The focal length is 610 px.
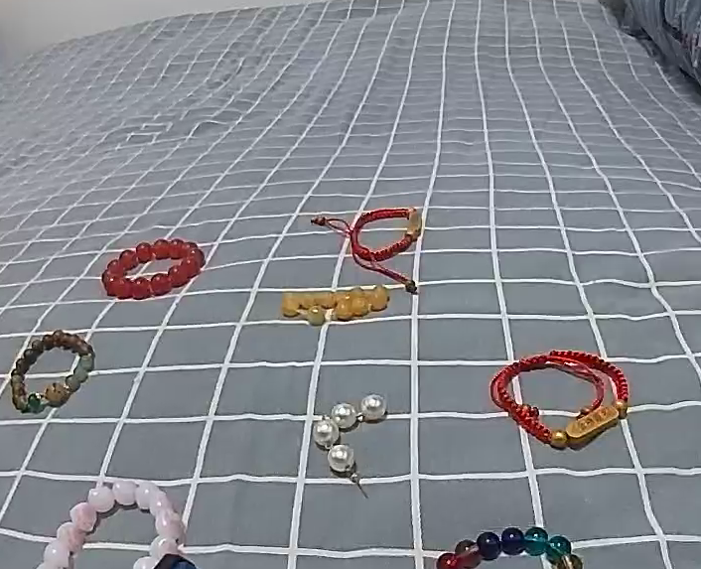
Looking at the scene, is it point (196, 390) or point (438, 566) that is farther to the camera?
point (196, 390)

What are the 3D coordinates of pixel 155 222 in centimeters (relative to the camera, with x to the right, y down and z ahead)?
(-16.5, -5.6, 49.9)

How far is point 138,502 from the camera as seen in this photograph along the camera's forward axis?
0.245m

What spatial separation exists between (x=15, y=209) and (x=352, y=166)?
1.215 ft

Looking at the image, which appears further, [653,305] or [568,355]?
[653,305]

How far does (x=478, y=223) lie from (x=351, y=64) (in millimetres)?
581

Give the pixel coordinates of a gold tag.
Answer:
(595,423)

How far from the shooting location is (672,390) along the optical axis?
268mm

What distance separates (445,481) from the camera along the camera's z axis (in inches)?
9.54

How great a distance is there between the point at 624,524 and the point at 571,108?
60.6 centimetres

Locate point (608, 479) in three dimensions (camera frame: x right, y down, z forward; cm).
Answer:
(10.8, 8.1, 23.2)

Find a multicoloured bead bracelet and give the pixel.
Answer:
(546, 548)

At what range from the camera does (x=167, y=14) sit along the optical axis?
124.6 centimetres

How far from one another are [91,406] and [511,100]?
24.58 inches

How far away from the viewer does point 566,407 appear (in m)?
0.269

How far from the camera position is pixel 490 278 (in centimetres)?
36.6

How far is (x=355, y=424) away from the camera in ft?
0.903

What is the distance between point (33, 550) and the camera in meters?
0.226

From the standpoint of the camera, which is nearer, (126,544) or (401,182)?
(126,544)
